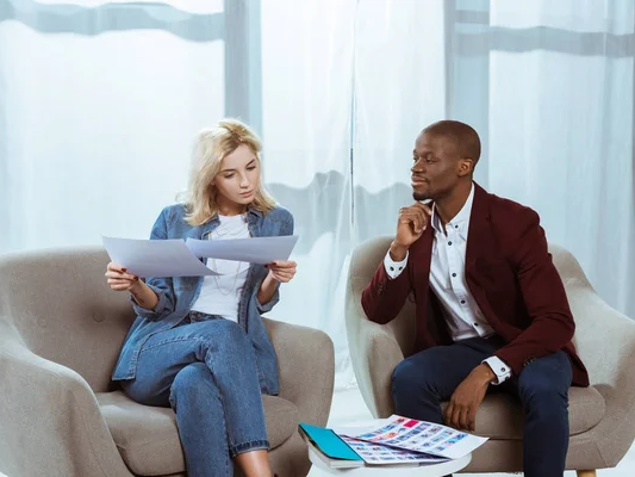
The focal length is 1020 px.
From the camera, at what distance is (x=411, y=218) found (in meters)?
2.62

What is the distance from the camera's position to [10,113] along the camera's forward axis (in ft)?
11.3

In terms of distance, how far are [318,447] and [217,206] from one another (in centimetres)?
88

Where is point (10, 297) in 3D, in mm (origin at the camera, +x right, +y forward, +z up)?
(-747, 2480, -143)

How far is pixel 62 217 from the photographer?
3.55 m

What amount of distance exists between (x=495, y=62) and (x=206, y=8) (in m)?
1.33

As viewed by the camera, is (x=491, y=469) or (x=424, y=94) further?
(x=424, y=94)

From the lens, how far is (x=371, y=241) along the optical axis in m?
2.98

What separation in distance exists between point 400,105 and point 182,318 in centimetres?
188

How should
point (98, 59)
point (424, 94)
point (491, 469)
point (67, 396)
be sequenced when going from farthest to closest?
point (424, 94)
point (98, 59)
point (491, 469)
point (67, 396)

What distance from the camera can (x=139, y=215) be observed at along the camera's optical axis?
12.0 ft

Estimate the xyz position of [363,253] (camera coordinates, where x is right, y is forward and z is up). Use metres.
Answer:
(0.13, 2.94, -0.04)

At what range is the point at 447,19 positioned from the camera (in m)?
4.24

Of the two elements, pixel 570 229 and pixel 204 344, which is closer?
pixel 204 344

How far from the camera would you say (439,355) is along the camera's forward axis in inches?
101

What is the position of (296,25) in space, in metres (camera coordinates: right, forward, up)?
(-0.08, 3.92, 0.82)

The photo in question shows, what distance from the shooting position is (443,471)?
6.46ft

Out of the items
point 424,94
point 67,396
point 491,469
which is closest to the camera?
point 67,396

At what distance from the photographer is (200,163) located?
259 centimetres

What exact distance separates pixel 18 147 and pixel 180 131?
1.88 feet

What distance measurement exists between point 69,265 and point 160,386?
1.50ft

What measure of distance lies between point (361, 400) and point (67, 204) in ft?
4.45

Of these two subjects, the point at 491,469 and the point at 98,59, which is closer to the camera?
the point at 491,469
